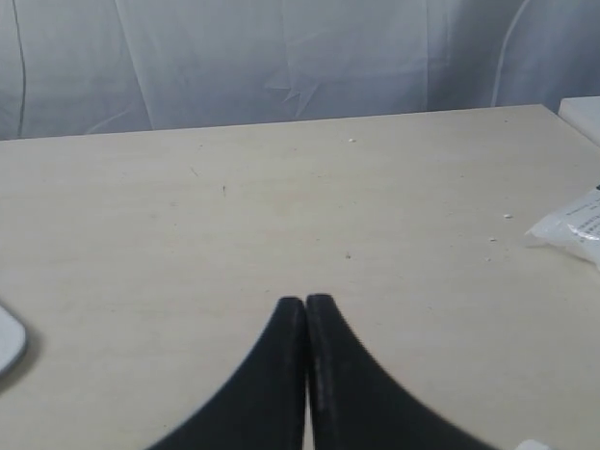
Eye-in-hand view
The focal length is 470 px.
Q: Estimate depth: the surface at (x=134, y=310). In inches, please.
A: 14.9
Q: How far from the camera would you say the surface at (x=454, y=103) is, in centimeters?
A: 76.8
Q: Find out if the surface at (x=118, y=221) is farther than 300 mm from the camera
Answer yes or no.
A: Yes
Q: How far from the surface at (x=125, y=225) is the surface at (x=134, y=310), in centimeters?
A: 12.6
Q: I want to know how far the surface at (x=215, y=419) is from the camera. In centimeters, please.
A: 6.9
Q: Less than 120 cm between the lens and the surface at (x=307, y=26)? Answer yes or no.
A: Yes
